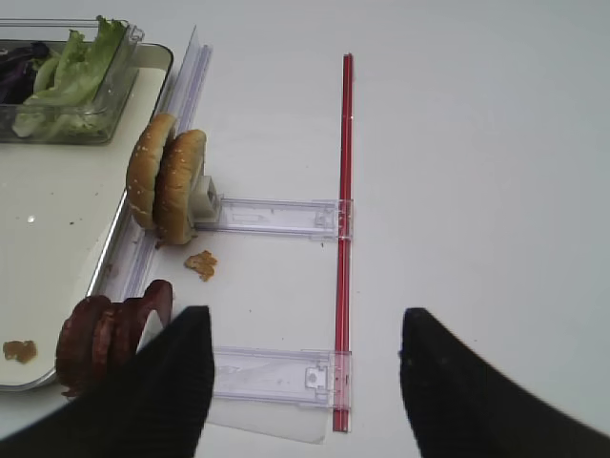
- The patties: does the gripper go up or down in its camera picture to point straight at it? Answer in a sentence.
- In image space, the end effector points at the patties after moving down.
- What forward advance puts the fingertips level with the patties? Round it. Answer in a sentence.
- In the pointing direction, the distance still to close between the jaws and the patties is 0.12 metres.
